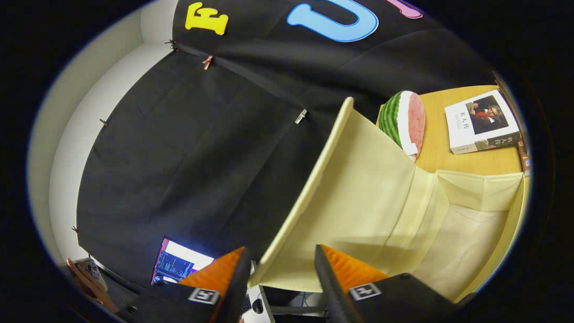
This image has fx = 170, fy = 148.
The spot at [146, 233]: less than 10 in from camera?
no
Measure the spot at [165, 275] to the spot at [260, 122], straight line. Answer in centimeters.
approx. 111.5 cm
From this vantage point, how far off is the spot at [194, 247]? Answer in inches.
approx. 30.0 in
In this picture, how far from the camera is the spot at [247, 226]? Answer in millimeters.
approx. 881 mm
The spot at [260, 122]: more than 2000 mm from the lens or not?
no
